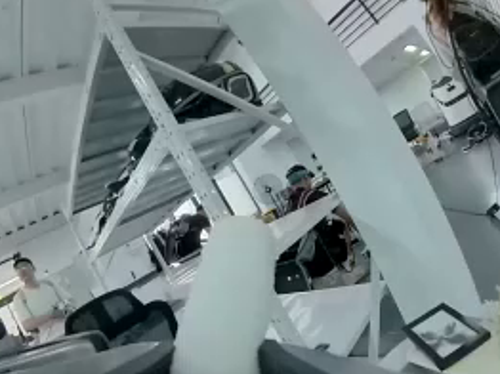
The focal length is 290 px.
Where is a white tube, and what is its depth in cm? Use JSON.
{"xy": [224, 290], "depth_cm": 10.9}
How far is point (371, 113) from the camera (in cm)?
84.0
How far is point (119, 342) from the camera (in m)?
1.07
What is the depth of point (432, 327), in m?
0.48
